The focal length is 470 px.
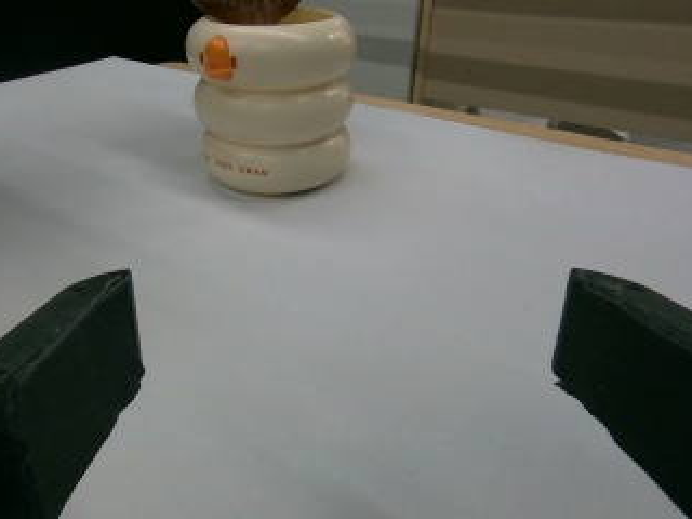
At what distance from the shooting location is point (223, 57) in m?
0.24

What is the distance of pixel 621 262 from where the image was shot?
0.26 m

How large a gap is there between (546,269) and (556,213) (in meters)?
0.07

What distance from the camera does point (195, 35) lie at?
26.0 cm

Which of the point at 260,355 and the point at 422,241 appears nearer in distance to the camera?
the point at 260,355

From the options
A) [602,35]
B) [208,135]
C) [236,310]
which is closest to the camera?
[236,310]

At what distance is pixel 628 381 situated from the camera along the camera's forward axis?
0.09 metres

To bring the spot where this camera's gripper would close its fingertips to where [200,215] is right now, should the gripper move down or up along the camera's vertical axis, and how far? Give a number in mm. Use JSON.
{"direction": "up", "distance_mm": 33}

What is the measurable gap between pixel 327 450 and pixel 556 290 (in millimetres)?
140

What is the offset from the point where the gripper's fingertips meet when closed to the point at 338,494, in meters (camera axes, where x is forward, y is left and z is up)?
(0.031, 0.002, -0.066)

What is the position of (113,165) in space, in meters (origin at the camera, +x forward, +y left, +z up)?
(0.331, 0.171, 0.069)

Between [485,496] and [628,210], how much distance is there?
0.23m

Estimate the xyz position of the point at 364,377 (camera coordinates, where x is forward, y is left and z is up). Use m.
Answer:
(0.182, -0.007, -0.045)

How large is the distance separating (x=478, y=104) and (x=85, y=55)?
1089mm

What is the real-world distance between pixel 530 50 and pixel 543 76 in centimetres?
7.9

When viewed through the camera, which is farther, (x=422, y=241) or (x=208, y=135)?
(x=208, y=135)

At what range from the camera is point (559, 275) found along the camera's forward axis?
9.57 inches

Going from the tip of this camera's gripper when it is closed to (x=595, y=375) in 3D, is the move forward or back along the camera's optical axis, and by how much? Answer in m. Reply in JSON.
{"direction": "back", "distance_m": 0.020}

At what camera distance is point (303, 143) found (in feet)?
0.94

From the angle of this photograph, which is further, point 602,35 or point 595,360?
point 602,35

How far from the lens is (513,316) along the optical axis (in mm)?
216

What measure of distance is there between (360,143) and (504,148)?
0.11 m

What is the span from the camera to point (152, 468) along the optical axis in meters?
0.15

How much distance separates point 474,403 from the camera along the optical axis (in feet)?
0.58

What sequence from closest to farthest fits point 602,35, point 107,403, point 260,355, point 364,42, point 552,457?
point 107,403, point 552,457, point 260,355, point 602,35, point 364,42

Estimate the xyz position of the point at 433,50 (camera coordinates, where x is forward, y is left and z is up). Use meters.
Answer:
(1.441, -0.261, 0.631)

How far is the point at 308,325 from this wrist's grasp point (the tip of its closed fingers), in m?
0.10
